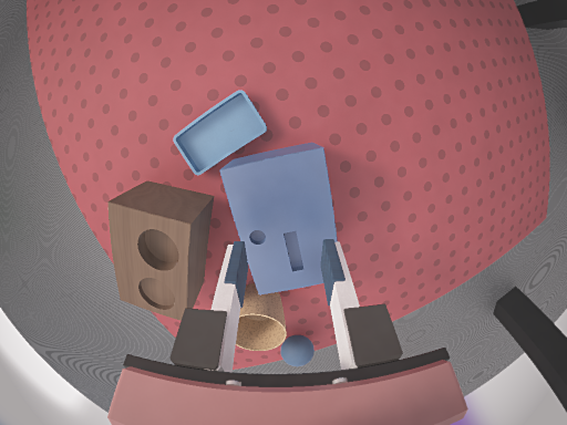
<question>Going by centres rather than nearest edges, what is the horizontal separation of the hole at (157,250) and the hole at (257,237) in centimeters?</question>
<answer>Around 7.0 cm</answer>
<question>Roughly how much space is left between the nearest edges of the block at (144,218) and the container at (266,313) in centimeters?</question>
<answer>Around 3.3 cm</answer>
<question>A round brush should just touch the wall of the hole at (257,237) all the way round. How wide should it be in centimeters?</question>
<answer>Around 1.1 cm</answer>
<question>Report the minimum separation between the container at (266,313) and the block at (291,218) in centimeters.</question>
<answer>Around 2.1 cm</answer>
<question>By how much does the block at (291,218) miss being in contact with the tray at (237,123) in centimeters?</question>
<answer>Around 0.5 cm</answer>
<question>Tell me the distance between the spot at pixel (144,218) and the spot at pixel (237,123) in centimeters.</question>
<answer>Around 9.9 cm</answer>
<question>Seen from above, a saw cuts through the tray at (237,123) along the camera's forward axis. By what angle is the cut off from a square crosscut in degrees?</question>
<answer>Around 31°</answer>
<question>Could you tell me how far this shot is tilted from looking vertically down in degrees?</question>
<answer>Around 21°</answer>
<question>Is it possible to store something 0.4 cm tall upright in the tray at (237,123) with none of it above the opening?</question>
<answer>Yes</answer>
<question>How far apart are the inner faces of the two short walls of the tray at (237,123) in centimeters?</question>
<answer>Around 6.4 cm</answer>
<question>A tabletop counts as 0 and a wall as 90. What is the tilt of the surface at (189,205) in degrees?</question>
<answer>Around 90°</answer>
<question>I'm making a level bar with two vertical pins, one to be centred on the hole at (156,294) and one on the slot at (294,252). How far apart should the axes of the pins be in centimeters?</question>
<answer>Around 11.4 cm</answer>
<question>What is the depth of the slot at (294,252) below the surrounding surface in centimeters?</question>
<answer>Around 0.5 cm</answer>
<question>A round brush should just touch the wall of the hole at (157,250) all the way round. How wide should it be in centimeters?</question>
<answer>Around 3.3 cm</answer>
